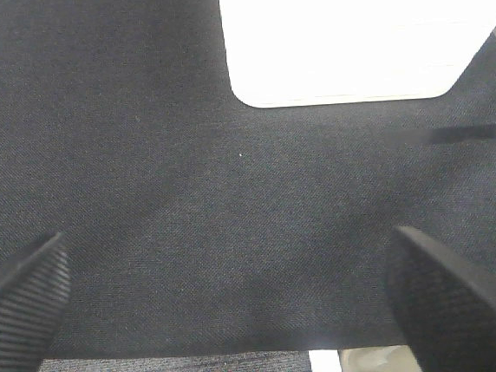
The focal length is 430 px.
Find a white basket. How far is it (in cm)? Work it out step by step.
Location: (346, 33)
Opposite edges: (223, 32), (491, 32)
Size in the image = 491 - 223 = 268 px
True size: about 21.1 cm
Distance = focal length * true size / size in the image = 430 * 21.1 / 268 = 33.9 cm
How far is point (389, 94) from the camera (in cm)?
41.6
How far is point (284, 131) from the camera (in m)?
0.413
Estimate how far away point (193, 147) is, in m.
0.405
